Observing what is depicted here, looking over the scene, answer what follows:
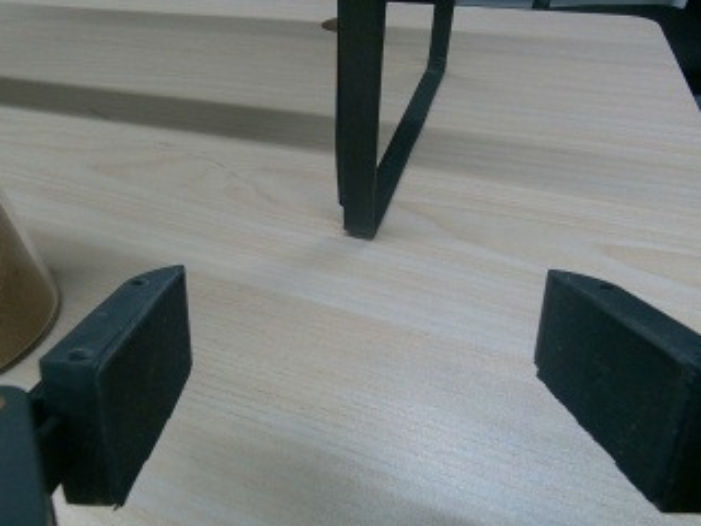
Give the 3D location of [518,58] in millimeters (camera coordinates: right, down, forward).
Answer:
(63, -78, 184)

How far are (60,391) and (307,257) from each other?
0.223ft

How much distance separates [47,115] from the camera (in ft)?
0.48

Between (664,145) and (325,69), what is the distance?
0.11 m

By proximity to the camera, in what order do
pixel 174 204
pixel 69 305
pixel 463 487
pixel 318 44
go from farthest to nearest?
pixel 318 44, pixel 174 204, pixel 69 305, pixel 463 487

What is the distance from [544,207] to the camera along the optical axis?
0.354 feet

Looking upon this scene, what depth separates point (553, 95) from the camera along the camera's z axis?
6.13 inches

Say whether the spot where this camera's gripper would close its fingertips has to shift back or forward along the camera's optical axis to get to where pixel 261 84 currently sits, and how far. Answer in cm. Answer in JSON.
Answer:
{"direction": "forward", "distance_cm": 5.3}

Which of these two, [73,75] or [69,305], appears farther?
[73,75]

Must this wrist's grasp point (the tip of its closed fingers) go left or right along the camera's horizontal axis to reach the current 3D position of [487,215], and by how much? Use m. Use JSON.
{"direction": "right", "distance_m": 0.028}

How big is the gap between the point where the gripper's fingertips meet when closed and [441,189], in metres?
0.03

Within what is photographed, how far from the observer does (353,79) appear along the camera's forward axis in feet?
0.25

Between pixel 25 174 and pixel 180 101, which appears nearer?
pixel 25 174

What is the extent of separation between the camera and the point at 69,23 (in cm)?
23.6

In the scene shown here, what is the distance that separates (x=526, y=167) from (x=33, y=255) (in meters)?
0.11

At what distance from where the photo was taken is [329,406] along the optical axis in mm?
69

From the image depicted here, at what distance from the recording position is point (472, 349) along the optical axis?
0.253 feet

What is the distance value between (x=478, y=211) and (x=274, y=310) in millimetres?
51

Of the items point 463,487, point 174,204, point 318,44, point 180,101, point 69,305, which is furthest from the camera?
point 318,44

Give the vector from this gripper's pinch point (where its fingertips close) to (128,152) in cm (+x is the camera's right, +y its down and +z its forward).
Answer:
(-6.3, -3.7, 1.5)

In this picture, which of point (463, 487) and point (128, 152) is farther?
point (128, 152)

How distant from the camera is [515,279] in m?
0.09

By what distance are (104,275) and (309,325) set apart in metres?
0.04

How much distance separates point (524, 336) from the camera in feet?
0.26

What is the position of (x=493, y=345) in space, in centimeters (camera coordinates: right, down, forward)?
(2.3, 1.3, 7.8)

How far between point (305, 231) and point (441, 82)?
0.10m

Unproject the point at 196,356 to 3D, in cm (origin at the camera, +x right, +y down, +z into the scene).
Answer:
(-2.5, 1.5, 7.5)
